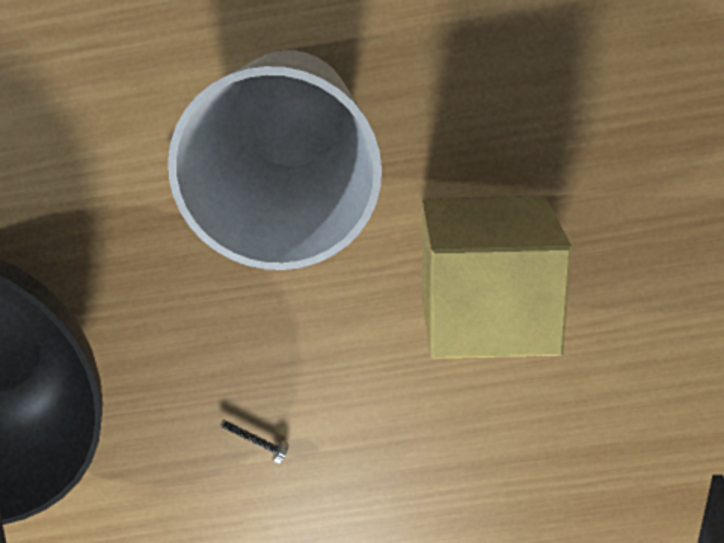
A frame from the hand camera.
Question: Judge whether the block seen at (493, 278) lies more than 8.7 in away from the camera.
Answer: yep

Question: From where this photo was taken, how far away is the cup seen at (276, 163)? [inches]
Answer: 17

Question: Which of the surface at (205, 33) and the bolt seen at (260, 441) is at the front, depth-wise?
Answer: surface at (205, 33)

